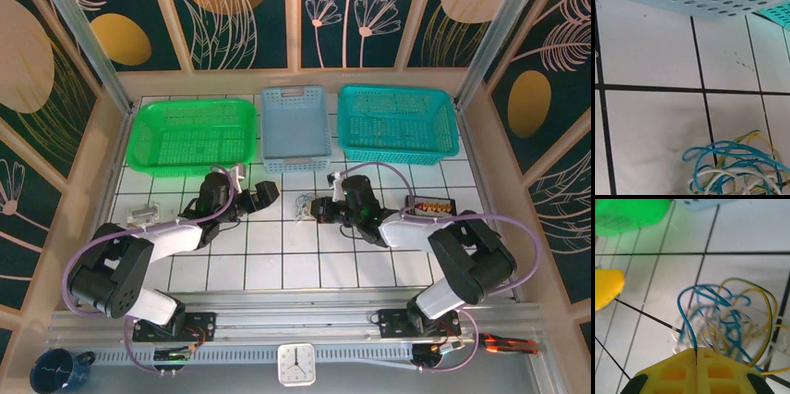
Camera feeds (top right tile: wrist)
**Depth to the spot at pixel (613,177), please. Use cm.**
about 18.2 centimetres

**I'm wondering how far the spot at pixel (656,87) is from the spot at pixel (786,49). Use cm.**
about 25.6 centimetres

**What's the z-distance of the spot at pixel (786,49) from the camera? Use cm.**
about 42.0 centimetres

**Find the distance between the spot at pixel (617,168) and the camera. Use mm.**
about 186 millimetres

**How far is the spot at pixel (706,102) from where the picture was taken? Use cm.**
about 26.2 centimetres

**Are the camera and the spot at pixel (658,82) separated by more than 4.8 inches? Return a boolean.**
true

